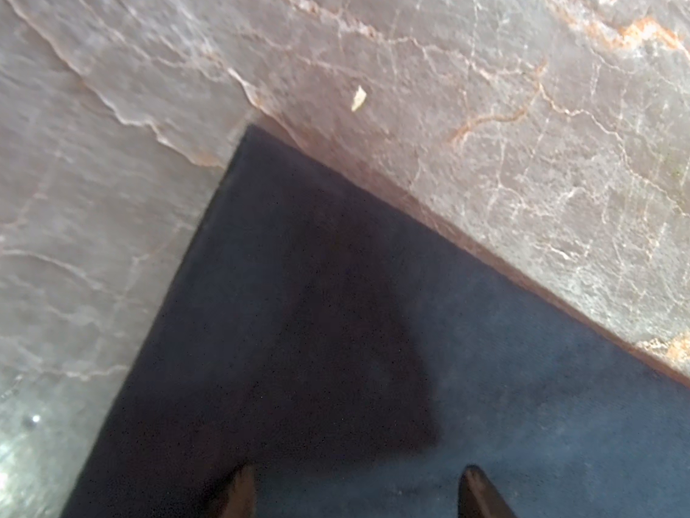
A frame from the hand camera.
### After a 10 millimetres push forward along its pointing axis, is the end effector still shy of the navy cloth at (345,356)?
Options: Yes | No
Yes

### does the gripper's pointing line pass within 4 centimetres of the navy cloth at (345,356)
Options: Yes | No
Yes

